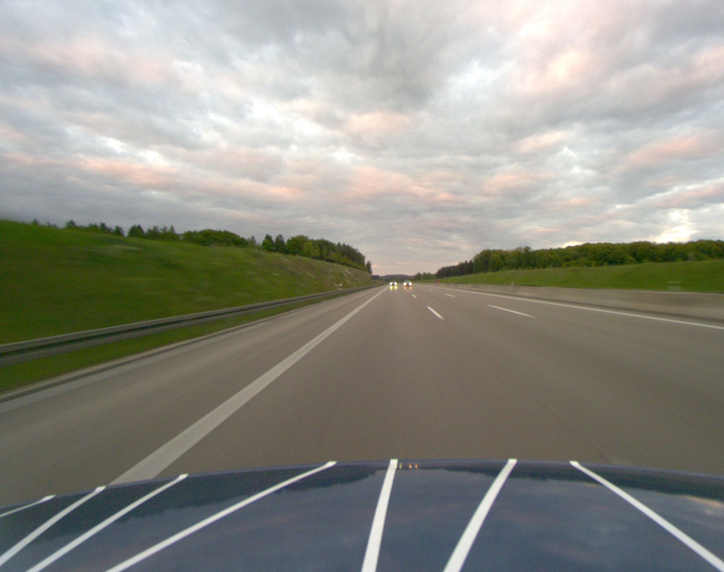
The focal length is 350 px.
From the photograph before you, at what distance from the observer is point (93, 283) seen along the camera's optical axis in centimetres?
1336

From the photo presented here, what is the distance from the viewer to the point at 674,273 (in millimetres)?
39265

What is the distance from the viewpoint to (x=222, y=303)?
18.8m

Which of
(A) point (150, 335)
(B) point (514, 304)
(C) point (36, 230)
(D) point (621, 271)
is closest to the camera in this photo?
(A) point (150, 335)

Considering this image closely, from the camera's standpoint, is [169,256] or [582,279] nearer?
[169,256]

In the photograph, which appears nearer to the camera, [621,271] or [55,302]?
[55,302]

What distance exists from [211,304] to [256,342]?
343 inches

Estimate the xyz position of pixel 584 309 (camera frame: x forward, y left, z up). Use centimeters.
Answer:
(1585, -1067, -114)

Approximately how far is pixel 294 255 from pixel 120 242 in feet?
128

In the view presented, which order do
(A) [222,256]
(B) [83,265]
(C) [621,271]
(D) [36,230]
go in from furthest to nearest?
1. (C) [621,271]
2. (A) [222,256]
3. (D) [36,230]
4. (B) [83,265]

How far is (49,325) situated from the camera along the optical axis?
1018 cm

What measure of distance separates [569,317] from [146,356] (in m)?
13.9

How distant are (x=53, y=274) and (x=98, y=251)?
119 inches

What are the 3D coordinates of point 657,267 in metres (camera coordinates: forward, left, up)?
(43.40, -39.75, 2.44)

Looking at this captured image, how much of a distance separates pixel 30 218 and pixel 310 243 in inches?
2571

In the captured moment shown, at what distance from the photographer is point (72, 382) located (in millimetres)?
6698

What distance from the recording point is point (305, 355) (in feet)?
27.0

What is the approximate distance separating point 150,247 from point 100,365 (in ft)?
47.4

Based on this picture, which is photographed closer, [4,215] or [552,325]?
[552,325]

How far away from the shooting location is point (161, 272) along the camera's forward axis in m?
18.0

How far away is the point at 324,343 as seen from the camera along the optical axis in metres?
9.69

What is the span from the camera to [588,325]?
10946mm

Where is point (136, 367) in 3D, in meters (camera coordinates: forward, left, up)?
(7.81, 4.64, -1.69)
